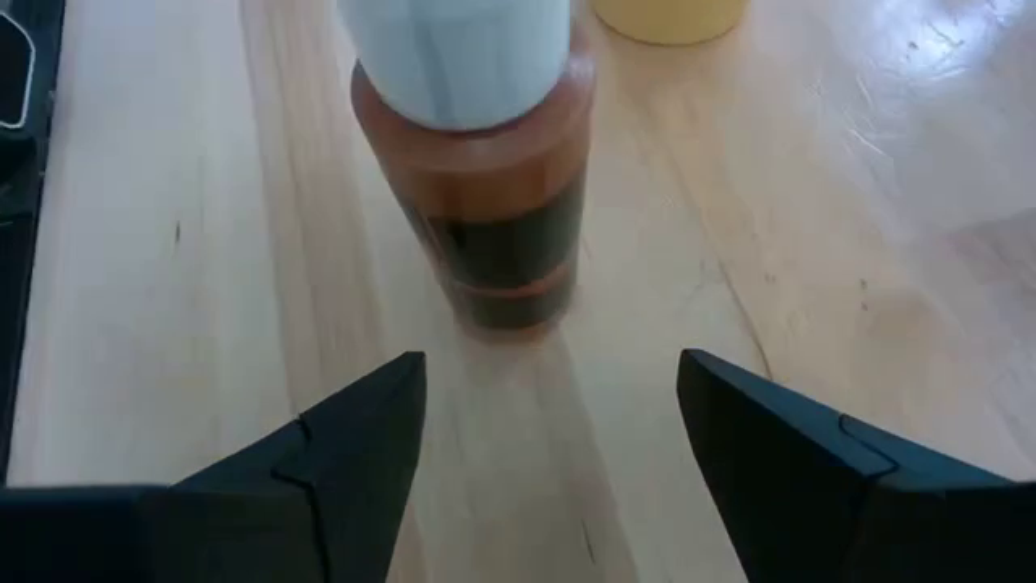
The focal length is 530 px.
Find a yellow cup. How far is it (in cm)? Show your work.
Position in the image: (674, 25)
Opposite edges: (607, 22), (735, 22)
Apparent span = 735 - 607 = 128 px
Actual span ≈ 4.0 cm
Distance from the camera = focal length * actual span / apparent span = 530 * 4.0 / 128 = 16.6 cm
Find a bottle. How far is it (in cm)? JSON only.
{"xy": [473, 91], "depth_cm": 5.6}
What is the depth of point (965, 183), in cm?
14.2
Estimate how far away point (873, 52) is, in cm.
16.3
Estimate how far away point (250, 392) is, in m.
0.133
